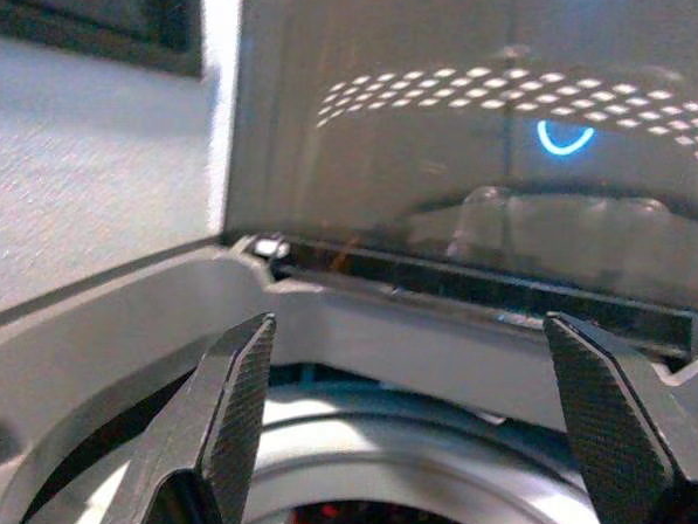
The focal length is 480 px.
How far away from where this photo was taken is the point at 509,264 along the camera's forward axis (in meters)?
0.353

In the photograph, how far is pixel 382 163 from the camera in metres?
0.373

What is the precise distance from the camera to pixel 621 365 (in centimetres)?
8.2

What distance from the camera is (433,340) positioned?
345 millimetres

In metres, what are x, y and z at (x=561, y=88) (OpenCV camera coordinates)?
(0.143, -0.117, 0.315)

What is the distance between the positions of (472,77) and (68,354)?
12.61 inches

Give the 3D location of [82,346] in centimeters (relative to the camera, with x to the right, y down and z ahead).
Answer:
(-16.3, 5.2, 28.9)

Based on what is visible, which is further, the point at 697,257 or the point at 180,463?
the point at 697,257

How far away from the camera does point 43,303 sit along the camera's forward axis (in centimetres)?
28.0

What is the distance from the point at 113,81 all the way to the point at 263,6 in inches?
7.32

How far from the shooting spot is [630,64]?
0.297 metres

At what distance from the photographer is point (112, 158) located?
476mm

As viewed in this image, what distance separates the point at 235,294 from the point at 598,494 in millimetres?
322

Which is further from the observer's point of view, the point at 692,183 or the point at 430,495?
the point at 430,495

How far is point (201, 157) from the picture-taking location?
1.924 ft

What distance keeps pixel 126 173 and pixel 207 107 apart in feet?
0.460

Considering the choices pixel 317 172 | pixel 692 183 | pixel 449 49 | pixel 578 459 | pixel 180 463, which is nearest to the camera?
pixel 180 463

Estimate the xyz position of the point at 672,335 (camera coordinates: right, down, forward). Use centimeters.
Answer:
(20.7, 4.7, 29.7)

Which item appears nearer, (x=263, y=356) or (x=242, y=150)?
(x=263, y=356)

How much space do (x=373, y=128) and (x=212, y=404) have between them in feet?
1.055

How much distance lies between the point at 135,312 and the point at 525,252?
28.1cm

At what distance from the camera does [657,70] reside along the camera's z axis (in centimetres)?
29.2

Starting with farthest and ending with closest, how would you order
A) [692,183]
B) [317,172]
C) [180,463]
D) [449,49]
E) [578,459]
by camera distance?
[317,172] → [449,49] → [692,183] → [578,459] → [180,463]
